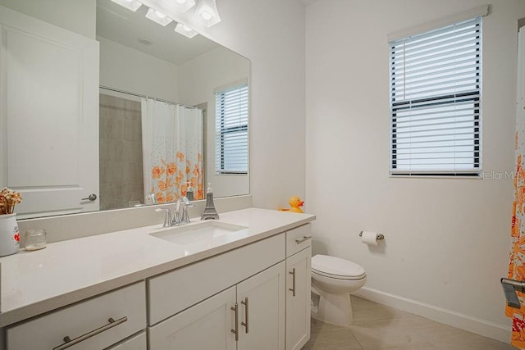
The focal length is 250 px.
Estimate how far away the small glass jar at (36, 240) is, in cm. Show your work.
Endpoints: (25, 240), (46, 240)
Actual span ≈ 7.8 cm
Span in the image = 46 - 25 = 21 px
Depth = focal length · actual span / span in the image = 250 · 7.8 / 21 = 92.9 cm
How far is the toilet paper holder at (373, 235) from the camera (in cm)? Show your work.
Endpoints: (358, 234), (384, 237)
Actual span ≈ 22.4 cm
Span in the image = √((384 - 358)² + (237 - 234)²) = 26 px
Depth = focal length · actual span / span in the image = 250 · 22.4 / 26 = 215.4 cm
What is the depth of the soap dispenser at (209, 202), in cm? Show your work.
Endpoints: (208, 183), (210, 219)
Actual span ≈ 22.0 cm
Span in the image = √((210 - 208)² + (219 - 183)²) = 36 px
Depth = focal length · actual span / span in the image = 250 · 22.0 / 36 = 152.8 cm
